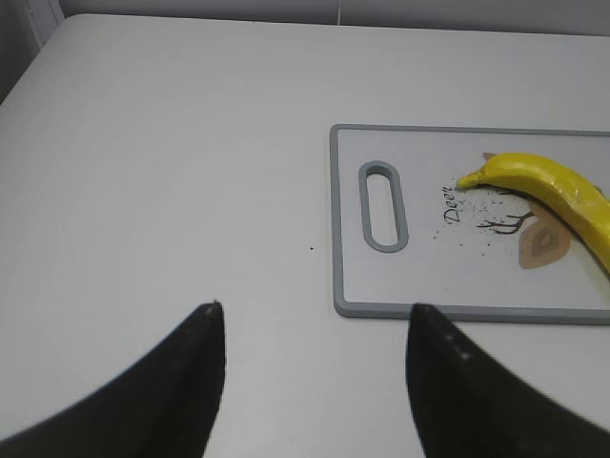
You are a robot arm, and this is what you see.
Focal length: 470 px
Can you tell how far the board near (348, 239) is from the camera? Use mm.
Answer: The camera is 413 mm from the board near (348, 239).
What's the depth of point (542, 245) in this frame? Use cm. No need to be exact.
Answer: I'd say 42 cm.
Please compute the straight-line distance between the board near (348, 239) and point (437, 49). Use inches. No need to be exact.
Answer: Just about 14 in.
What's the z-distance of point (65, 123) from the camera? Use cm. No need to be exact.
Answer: Point (65, 123) sits about 51 cm away.
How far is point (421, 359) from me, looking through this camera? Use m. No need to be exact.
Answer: Around 0.11 m.
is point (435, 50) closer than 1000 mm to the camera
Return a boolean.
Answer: True
